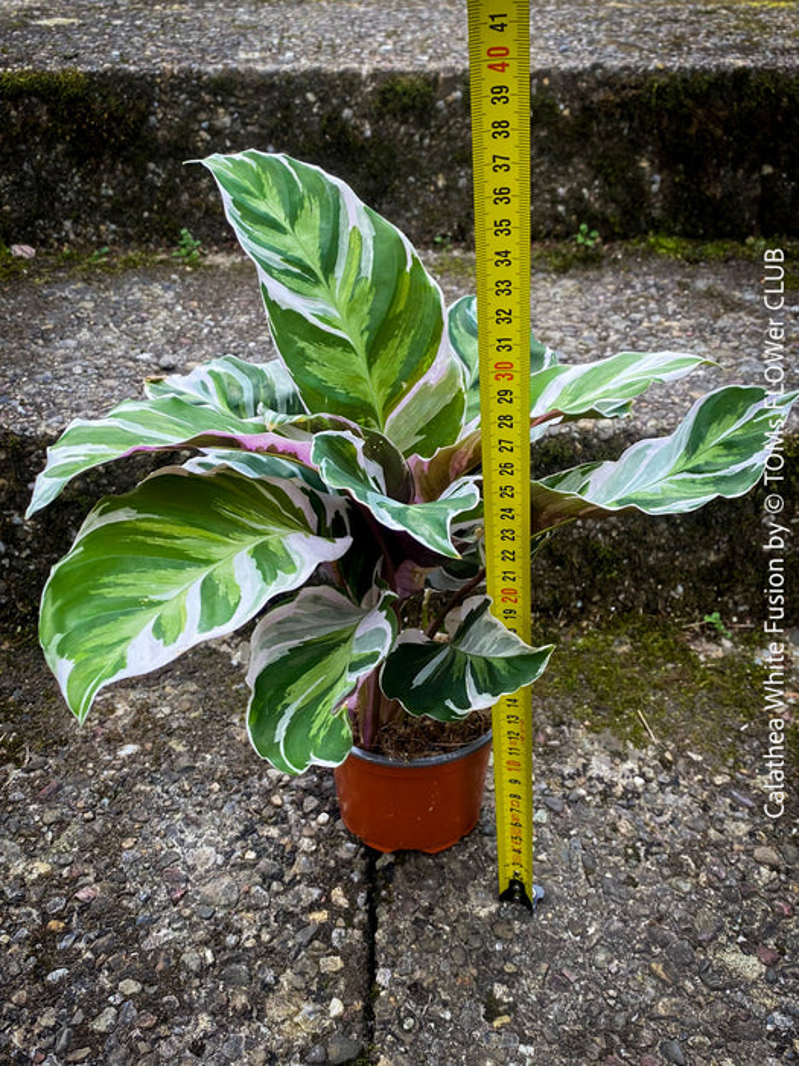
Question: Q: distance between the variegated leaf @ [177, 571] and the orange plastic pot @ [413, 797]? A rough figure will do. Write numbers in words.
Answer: Twenty-one centimetres.

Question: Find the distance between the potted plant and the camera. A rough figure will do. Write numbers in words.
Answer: Seventy-one centimetres.

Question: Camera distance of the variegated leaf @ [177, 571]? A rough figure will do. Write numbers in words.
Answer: Sixty-four centimetres.

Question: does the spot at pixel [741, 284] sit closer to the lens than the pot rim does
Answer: No.

